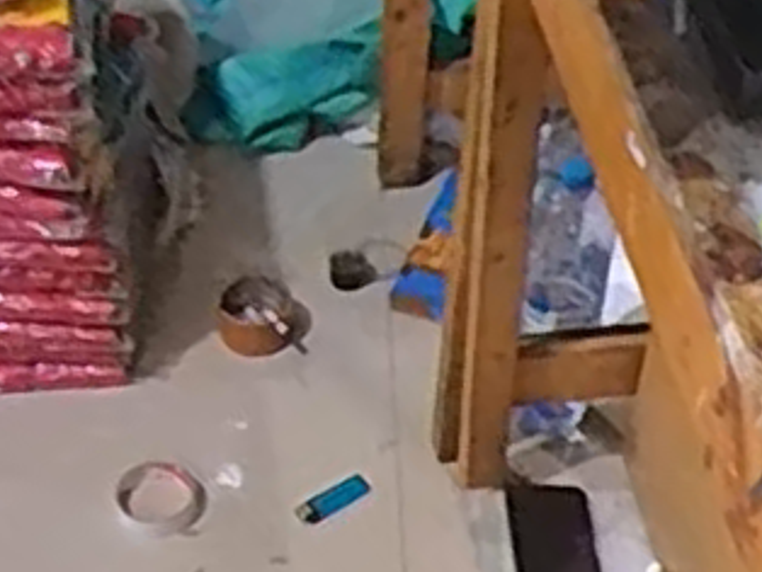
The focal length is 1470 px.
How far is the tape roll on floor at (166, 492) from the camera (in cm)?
146.6
